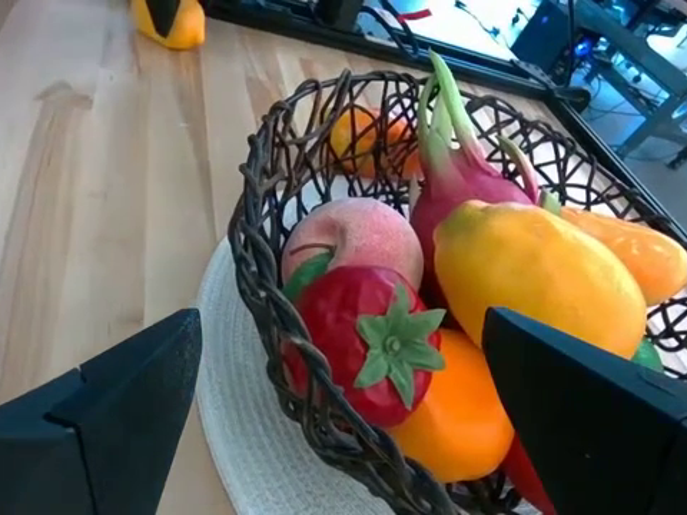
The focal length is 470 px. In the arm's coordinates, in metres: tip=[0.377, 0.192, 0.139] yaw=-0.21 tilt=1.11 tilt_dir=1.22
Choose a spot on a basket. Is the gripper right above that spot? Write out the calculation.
Basket: at (339, 435)
Spot straight below the gripper: (242, 503)
Error right in the image ≈ 0.020 m
Error up in the image ≈ 0.005 m
Image right, in the arm's axes = (cos(yaw), sin(yaw)) = (cos(-0.21), sin(-0.21)) = (0.978, -0.208)
Image up, in the arm's axes = (-sin(yaw), cos(yaw)) = (0.208, 0.978)
Move = error right · image right + error up · image up = 0.020 · (0.978, -0.208) + 0.005 · (0.208, 0.978) = (0.021, 0.001) m
Target = tip + move = (0.377, 0.192) + (0.021, 0.001) = (0.398, 0.193) m
Length of the move = √(0.021² + 0.001²) = 0.021 m
Lined up (within 0.02 m)? 0.021 ≥ 0.02, so no
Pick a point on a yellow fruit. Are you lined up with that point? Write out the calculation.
Yellow fruit: at (518, 262)
Spot straight below the gripper: (242, 503)
Error right in the image ≈ 0.095 m
Error up in the image ≈ 0.077 m
Image right, in the arm's axes = (cos(yaw), sin(yaw)) = (cos(-0.21), sin(-0.21)) = (0.978, -0.208)
Image up, in the arm's axes = (-sin(yaw), cos(yaw)) = (0.208, 0.978)
Move = error right · image right + error up · image up = 0.095 · (0.978, -0.208) + 0.077 · (0.208, 0.978) = (0.109, 0.056) m
Target = tip + move = (0.377, 0.192) + (0.109, 0.056) = (0.486, 0.248) m
Length of the move = √(0.109² + 0.056²) = 0.123 m
Lined up (within 0.02 m)? 0.123 ≥ 0.02, so no
